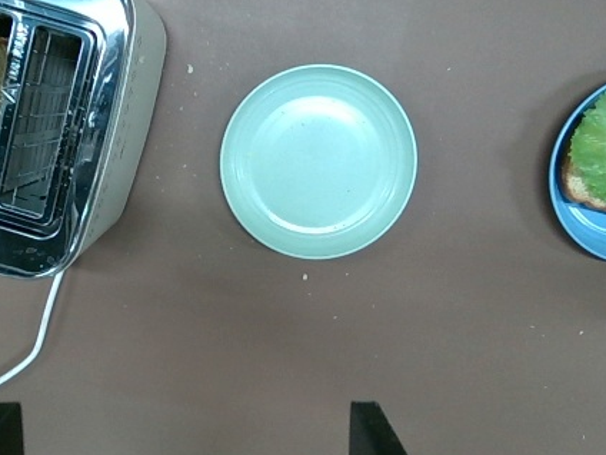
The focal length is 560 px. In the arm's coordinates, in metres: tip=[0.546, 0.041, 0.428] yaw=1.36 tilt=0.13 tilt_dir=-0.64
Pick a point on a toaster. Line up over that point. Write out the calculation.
Toaster: at (120, 85)
Going straight down, the gripper lands at: (235, 178)
Offset right in the picture ≈ -0.077 m
Offset up in the picture ≈ 0.097 m
Picture right, in the arm's axes = (cos(yaw), sin(yaw)) = (cos(1.36), sin(1.36)) = (0.209, 0.978)
Picture up, in the arm's axes = (-sin(yaw), cos(yaw)) = (-0.978, 0.209)
Move = offset right * picture right + offset up * picture up = -0.077 * (0.209, 0.978) + 0.097 * (-0.978, 0.209) = (-0.111, -0.055) m
New position = tip + move = (0.546, 0.041) + (-0.111, -0.055) = (0.435, -0.014) m
Length of the move = sqrt((-0.111)^2 + (-0.055)^2) = 0.124 m
Lined up to begin with (within 0.02 m)? 0.124 >= 0.02, so no
